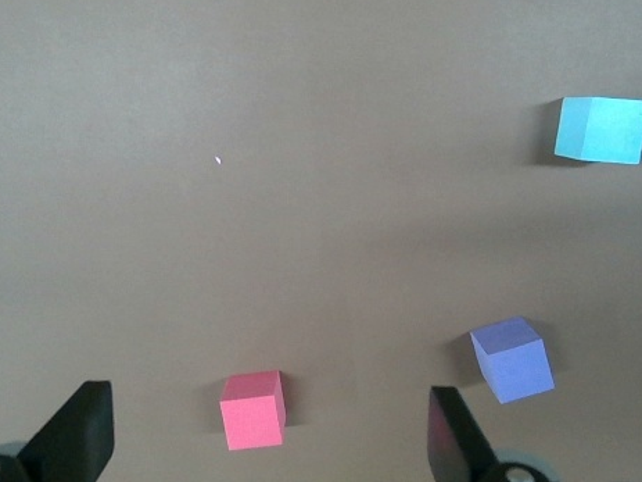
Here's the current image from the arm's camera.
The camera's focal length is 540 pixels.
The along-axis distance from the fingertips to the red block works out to forty centimetres.
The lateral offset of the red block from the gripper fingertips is five centimetres left.
